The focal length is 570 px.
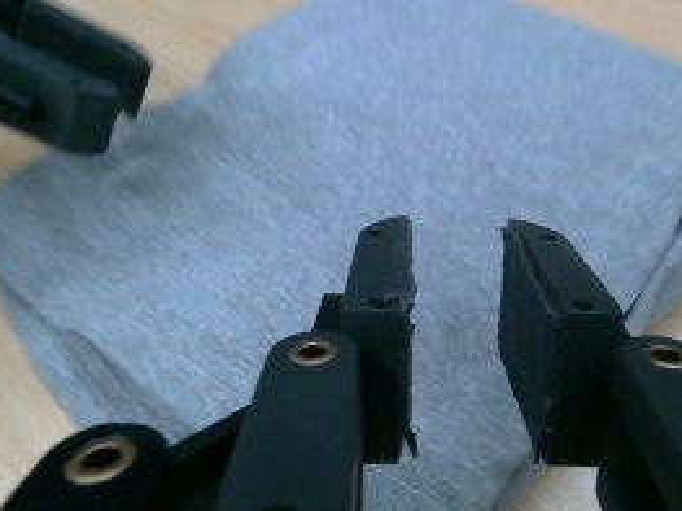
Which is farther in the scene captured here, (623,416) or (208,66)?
(208,66)

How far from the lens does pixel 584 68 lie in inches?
8.67

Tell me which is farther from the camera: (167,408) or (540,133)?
(540,133)

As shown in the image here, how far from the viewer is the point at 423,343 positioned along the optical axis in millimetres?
177

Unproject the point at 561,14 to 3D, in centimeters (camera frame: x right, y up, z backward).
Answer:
(11.7, 12.9, -28.6)

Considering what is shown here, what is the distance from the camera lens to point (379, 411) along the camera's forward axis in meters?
0.078

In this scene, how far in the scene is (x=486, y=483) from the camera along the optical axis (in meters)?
0.149

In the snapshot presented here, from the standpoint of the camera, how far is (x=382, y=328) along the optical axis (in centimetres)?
7.5

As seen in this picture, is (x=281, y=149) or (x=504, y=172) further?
(x=281, y=149)

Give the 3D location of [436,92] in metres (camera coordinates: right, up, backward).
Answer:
(0.041, 0.070, -0.237)

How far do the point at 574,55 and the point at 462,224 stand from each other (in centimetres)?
9.3

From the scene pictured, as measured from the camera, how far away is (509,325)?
0.313 feet

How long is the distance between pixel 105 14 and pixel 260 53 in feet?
0.513

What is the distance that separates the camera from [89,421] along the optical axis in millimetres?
192

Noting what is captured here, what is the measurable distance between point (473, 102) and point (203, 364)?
14.6 centimetres

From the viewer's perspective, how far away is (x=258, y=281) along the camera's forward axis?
21.0 centimetres

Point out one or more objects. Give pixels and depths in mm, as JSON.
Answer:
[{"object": "cloth", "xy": [447, 94], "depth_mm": 235}]

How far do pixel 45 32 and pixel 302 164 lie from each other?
0.097m
